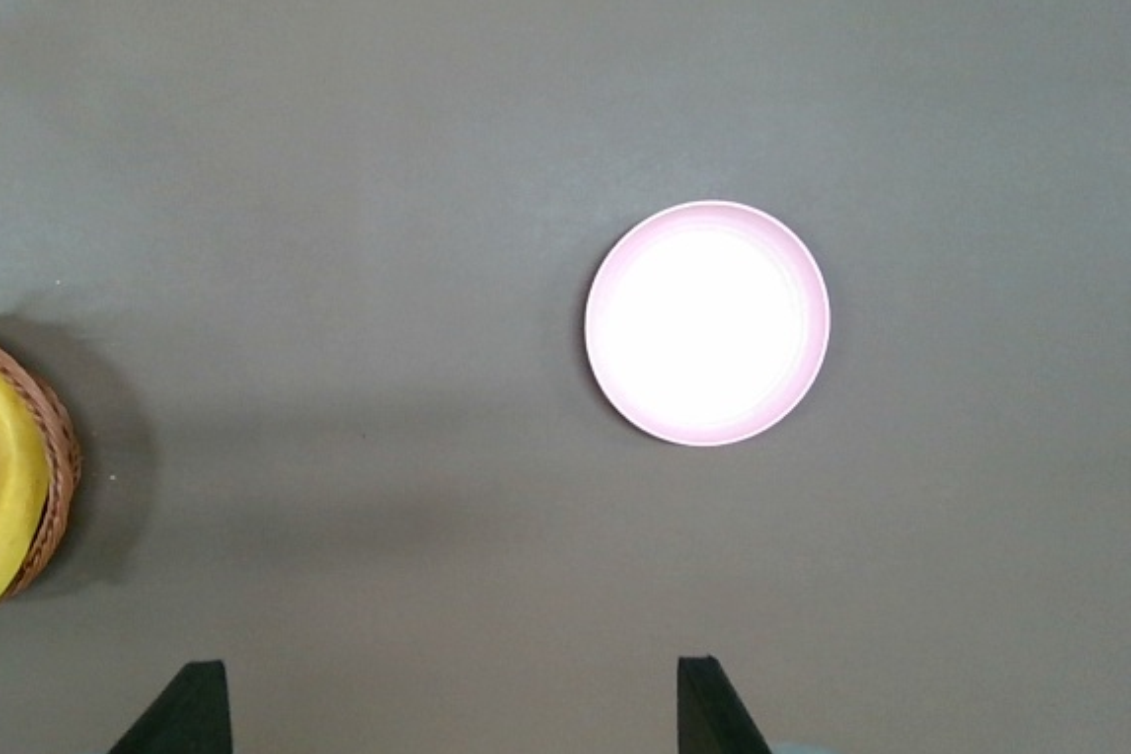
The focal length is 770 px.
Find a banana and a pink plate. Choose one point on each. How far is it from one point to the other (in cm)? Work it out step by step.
Banana: pixel (6, 527), depth ≈ 58.5 cm
Pink plate: pixel (707, 302), depth ≈ 62.7 cm
Difference across the image ≈ 57.9 cm
Depth difference = 62.7 - 58.5 = 4.2 cm
Distance = √(difference across the image² + depth difference²) = √(57.9² + 4.2²) = 58.1 cm
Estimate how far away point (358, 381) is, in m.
0.648
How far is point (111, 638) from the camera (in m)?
0.683
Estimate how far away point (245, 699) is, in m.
0.689
